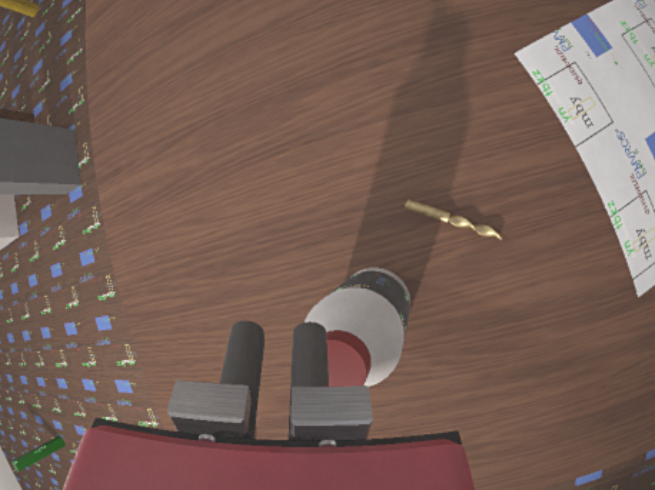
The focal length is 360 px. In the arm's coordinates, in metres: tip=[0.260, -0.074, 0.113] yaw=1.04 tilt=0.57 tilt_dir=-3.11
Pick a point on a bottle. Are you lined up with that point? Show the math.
Bottle: at (363, 326)
Where the gripper would land: (315, 307)
Gap right in the image ≈ 0.030 m
Gap up in the image ≈ -0.003 m
Image right, in the arm's axes = (cos(yaw), sin(yaw)) = (cos(1.04), sin(1.04)) = (0.506, 0.862)
Image up, in the arm's axes = (-sin(yaw), cos(yaw)) = (-0.862, 0.506)
Move = gap right * image right + gap up * image up = 0.030 * (0.506, 0.862) + (-0.003) * (-0.862, 0.506) = (0.018, 0.024) m
New position = tip + move = (0.260, -0.074) + (0.018, 0.024) = (0.278, -0.050) m
Length of the move = sqrt(0.018^2 + 0.024^2) = 0.030 m
Lined up (within 0.02 m)? 0.030 >= 0.02, so no
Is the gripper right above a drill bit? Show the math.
Drill bit: at (451, 219)
Where the gripper would land: (315, 307)
Gap right in the image ≈ 0.074 m
Gap up in the image ≈ 0.047 m
Image right, in the arm's axes = (cos(yaw), sin(yaw)) = (cos(1.04), sin(1.04)) = (0.506, 0.862)
Image up, in the arm's axes = (-sin(yaw), cos(yaw)) = (-0.862, 0.506)
Move = gap right * image right + gap up * image up = 0.074 * (0.506, 0.862) + 0.047 * (-0.862, 0.506) = (-0.003, 0.088) m
New position = tip + move = (0.260, -0.074) + (-0.003, 0.088) = (0.257, 0.014) m
Length of the move = sqrt((-0.003)^2 + 0.088^2) = 0.088 m
Lined up (within 0.02 m)? 0.088 >= 0.02, so no
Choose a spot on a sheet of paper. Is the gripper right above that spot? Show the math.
Sheet of paper: at (647, 117)
Where the gripper would land: (315, 307)
Gap right in the image ≈ 0.246 m
Gap up in the image ≈ 0.133 m
Image right, in the arm's axes = (cos(yaw), sin(yaw)) = (cos(1.04), sin(1.04)) = (0.506, 0.862)
Image up, in the arm's axes = (-sin(yaw), cos(yaw)) = (-0.862, 0.506)
Move = gap right * image right + gap up * image up = 0.246 * (0.506, 0.862) + 0.133 * (-0.862, 0.506) = (0.010, 0.279) m
New position = tip + move = (0.260, -0.074) + (0.010, 0.279) = (0.270, 0.205) m
Length of the move = sqrt(0.010^2 + 0.279^2) = 0.279 m
Lined up (within 0.02 m)? 0.279 >= 0.02, so no
